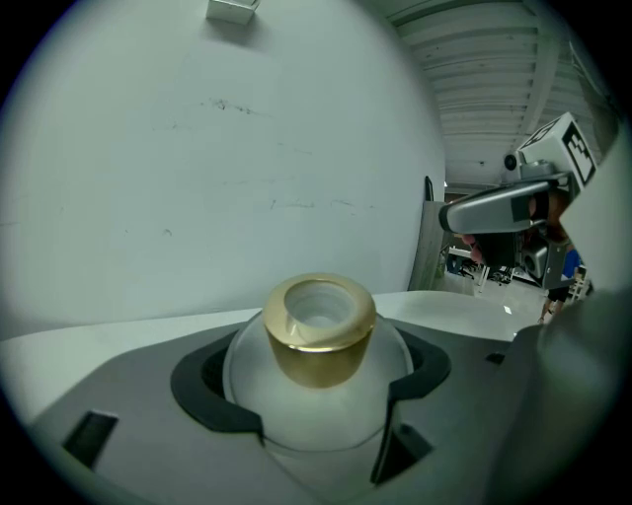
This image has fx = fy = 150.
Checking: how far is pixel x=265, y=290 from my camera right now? 10.1 in
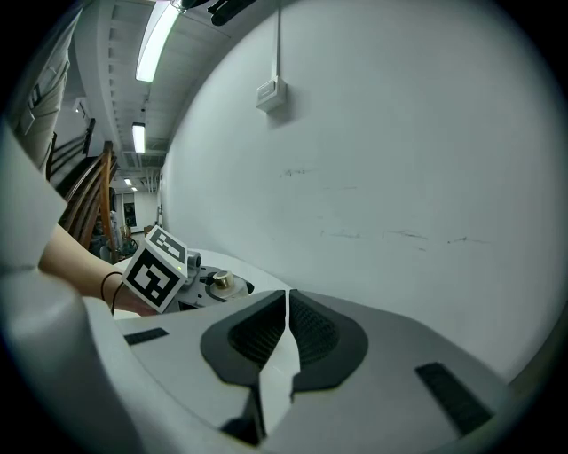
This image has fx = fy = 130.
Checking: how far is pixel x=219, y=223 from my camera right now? 24.6 in
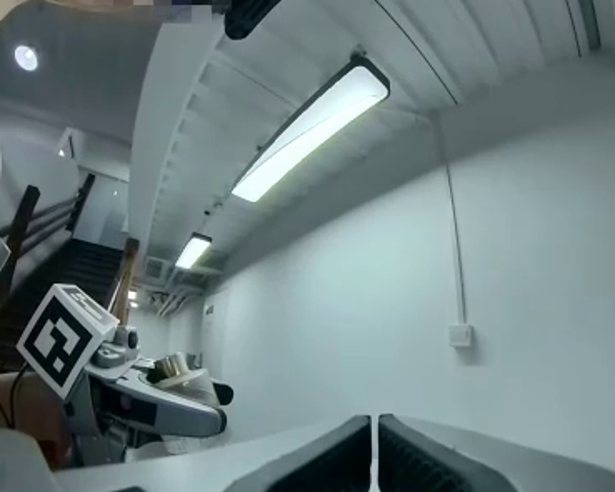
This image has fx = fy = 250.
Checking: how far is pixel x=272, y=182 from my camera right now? 60.5 in
